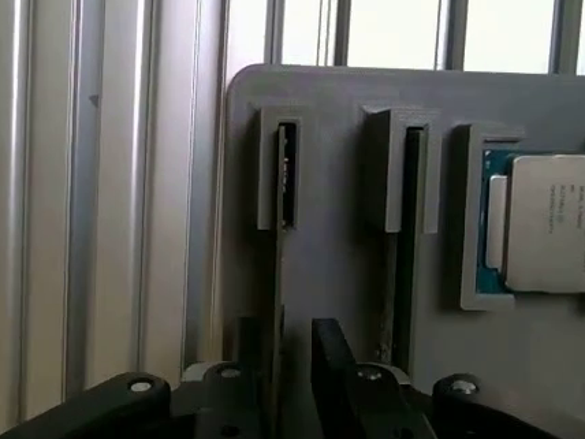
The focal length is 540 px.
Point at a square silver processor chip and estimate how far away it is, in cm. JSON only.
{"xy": [569, 198], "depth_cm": 16.2}
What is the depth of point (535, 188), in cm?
16.2
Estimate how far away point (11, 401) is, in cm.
18.4
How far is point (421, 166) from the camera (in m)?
0.15
